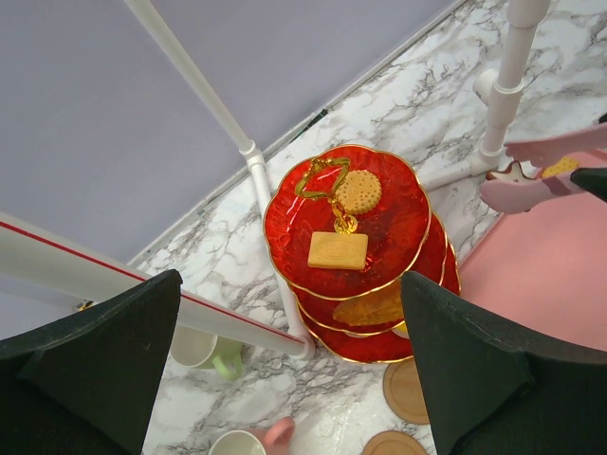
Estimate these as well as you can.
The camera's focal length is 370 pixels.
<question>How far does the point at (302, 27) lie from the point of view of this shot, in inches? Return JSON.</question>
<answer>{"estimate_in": 23.5}</answer>
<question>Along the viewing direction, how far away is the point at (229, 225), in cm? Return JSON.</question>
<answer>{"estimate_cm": 69.8}</answer>
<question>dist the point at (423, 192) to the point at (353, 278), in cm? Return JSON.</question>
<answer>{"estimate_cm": 10.2}</answer>
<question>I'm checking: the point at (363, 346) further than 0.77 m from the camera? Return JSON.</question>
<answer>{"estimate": false}</answer>
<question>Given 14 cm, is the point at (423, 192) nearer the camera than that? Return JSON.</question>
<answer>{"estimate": false}</answer>
